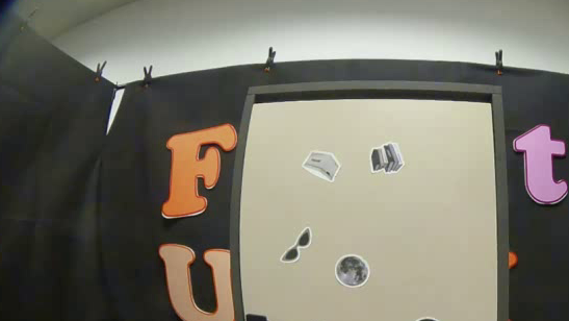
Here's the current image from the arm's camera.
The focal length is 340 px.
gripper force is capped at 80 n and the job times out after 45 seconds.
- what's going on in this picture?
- a dark-framed beige board with a few grey cutouts on it, including sunglasses, a moon and some books, stands in front of black curtains with colorful letters on them.
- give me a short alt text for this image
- beige board with grey picture cutouts, surrounded by black curtain and big colorful letters.
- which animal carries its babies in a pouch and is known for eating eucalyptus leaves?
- that's the koala.
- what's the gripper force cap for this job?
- the gripper force is capped at 80 n.
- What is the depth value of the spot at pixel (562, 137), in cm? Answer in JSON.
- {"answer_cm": 80.5}
